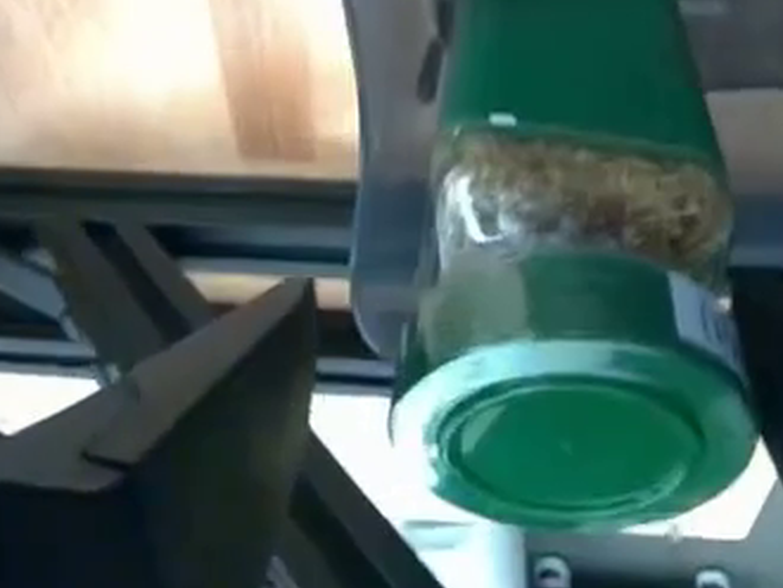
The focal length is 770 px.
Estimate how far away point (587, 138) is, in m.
0.104
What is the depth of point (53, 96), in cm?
20.6
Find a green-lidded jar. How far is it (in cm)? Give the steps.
Position in the image: (570, 418)
Edge pixels: (436, 217), (725, 261)
Size in pixels = √((725 - 436)² + (261 - 217)²) = 292 px
Real size ≈ 3.9 cm
Distance = focal length · real size / size in pixels = 770 · 3.9 / 292 = 10.3 cm
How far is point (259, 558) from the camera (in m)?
0.088
